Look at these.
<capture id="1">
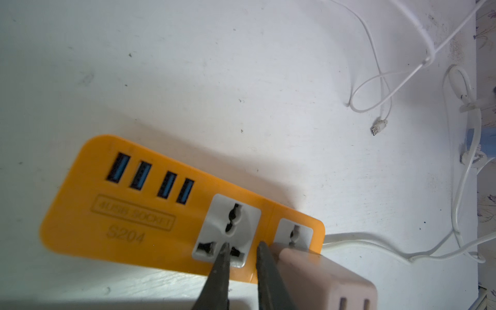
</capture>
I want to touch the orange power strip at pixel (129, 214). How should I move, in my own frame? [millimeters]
Left 53 millimetres, up 30 millimetres and back 4 millimetres
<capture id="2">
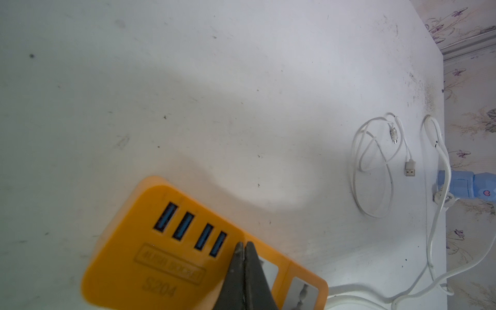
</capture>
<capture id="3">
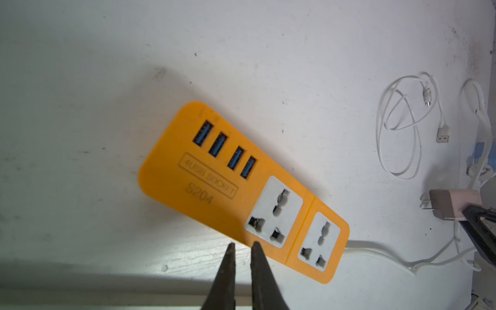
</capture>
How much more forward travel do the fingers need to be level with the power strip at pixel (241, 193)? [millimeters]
18 millimetres
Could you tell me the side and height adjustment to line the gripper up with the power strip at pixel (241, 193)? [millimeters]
Left 3 millimetres and up 23 millimetres
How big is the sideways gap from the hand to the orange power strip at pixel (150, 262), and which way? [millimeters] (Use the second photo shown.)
Left 38 millimetres
